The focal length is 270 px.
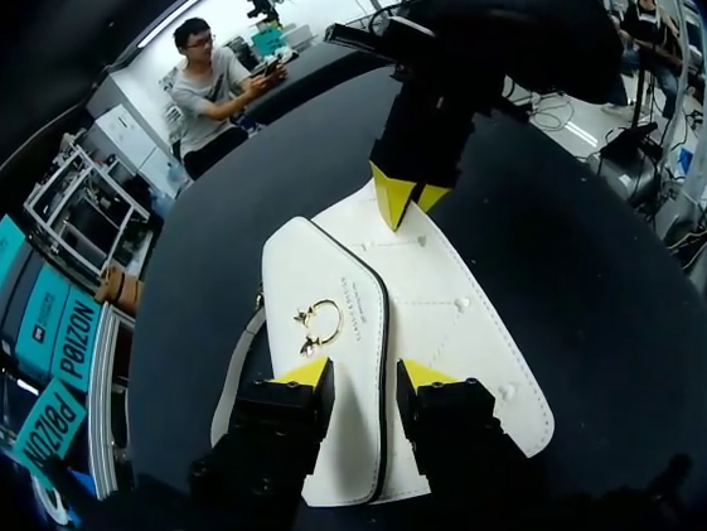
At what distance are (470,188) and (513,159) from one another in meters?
0.06

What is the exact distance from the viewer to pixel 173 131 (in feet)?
11.73

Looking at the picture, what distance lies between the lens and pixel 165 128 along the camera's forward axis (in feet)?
11.30

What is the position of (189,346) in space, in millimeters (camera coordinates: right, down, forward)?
(-200, 97, 270)

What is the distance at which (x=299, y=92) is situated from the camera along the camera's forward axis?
82.7 cm

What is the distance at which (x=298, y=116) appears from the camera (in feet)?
1.68

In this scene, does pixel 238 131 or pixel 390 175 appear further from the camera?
pixel 238 131

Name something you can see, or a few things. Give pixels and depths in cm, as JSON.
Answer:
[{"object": "gold clasp", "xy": [320, 327], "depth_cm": 14.4}]

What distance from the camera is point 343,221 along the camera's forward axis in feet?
0.64

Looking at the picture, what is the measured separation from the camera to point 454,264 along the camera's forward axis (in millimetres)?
135

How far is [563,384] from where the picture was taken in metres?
0.11

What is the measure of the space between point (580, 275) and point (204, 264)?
1.411ft

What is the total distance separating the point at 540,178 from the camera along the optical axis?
190 millimetres

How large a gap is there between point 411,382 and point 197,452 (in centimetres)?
25.3

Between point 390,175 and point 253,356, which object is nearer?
point 390,175

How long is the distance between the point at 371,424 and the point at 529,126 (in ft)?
1.07

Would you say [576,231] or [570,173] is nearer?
[576,231]

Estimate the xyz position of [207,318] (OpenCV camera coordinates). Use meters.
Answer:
(-0.174, 0.062, 0.279)
